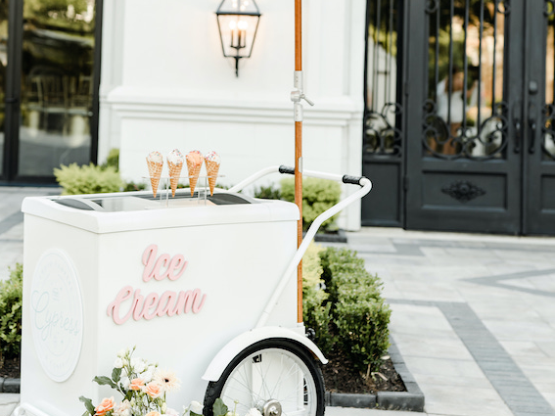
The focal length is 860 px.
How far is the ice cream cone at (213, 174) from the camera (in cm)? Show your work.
Opposite edges: (206, 159), (212, 194)
Real size ~ 14.8 cm
Size in the image = sqrt((212 - 206)**2 + (194 - 159)**2) = 36 px
Depth = focal length * real size / size in the image = 860 * 14.8 / 36 = 353.6 cm
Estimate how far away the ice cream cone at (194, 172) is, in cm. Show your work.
Opposite edges: (187, 153), (193, 195)
Real size ~ 17.5 cm
Size in the image = sqrt((193 - 187)**2 + (195 - 153)**2) = 42 px
Depth = focal length * real size / size in the image = 860 * 17.5 / 42 = 358.3 cm
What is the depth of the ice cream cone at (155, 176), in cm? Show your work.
Opposite edges: (147, 155), (155, 196)
Real size ~ 16.9 cm
Size in the image = sqrt((155 - 147)**2 + (196 - 155)**2) = 42 px
Depth = focal length * real size / size in the image = 860 * 16.9 / 42 = 346.0 cm
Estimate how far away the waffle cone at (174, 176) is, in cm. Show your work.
Opposite edges: (178, 163), (172, 197)
Real size ~ 13.8 cm
Size in the image = sqrt((178 - 172)**2 + (197 - 163)**2) = 35 px
Depth = focal length * real size / size in the image = 860 * 13.8 / 35 = 339.1 cm
